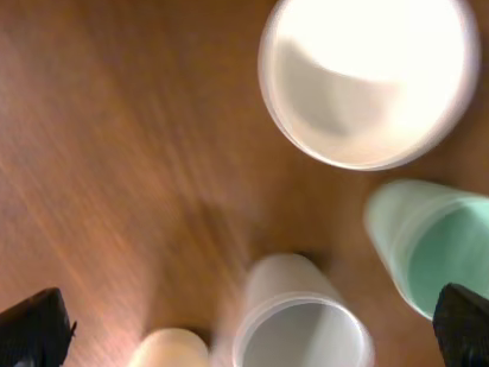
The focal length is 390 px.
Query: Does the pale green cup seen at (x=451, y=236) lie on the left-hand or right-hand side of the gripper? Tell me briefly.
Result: I'm going with right.
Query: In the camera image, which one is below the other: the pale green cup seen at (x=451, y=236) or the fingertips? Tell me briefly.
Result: The fingertips appear below the pale green cup seen at (x=451, y=236) in the camera image.
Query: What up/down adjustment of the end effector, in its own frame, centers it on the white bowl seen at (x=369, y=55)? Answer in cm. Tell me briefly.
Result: Go 2.7 cm up.
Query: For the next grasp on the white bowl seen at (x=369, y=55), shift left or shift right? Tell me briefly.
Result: Right, I think.
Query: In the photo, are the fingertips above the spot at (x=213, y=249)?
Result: No.
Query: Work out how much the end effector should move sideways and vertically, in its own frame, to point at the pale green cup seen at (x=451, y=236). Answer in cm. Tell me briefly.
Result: You'd move 14.3 cm right and 9.4 cm down.
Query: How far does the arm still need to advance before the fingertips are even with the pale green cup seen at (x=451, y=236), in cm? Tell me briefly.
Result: 16.0 cm.
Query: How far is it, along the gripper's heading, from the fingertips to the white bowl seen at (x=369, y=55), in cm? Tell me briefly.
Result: Approximately 20.2 cm.
